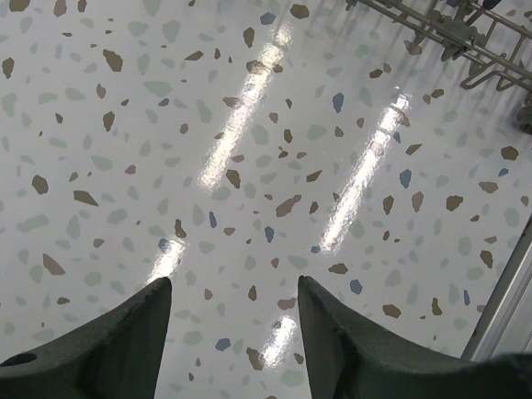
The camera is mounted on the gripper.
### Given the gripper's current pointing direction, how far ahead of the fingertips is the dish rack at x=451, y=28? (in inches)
8.6 inches.

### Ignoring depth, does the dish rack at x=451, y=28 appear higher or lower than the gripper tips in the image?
Higher.

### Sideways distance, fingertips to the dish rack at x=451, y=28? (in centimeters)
16.4 centimeters to the right.

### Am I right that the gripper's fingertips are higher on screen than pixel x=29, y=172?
No.

